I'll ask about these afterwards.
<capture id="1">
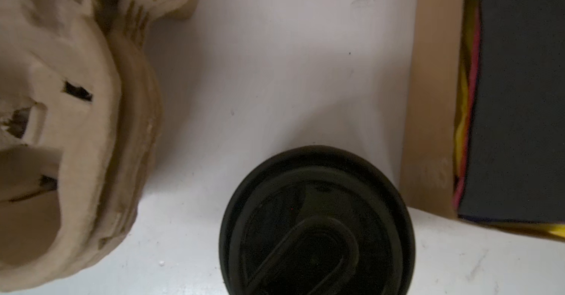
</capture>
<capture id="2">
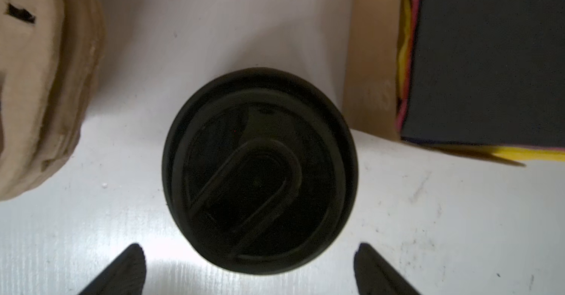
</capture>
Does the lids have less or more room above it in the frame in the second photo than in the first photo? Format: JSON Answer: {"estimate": "less"}
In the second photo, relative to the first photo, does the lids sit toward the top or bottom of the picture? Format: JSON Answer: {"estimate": "top"}
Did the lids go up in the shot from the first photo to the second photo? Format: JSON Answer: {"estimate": "yes"}
